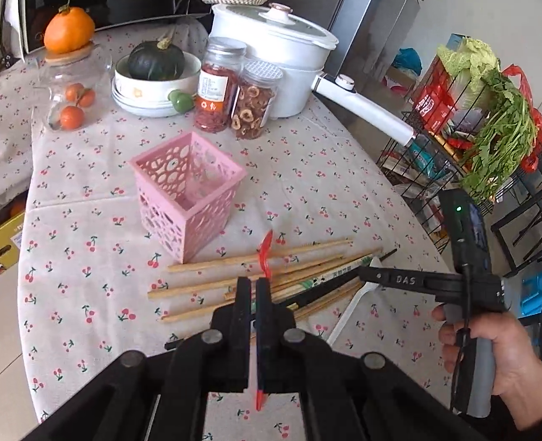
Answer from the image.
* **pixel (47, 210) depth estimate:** 22 centimetres
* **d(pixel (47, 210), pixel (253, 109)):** 32 centimetres
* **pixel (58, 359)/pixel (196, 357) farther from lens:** pixel (58, 359)
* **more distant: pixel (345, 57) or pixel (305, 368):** pixel (345, 57)
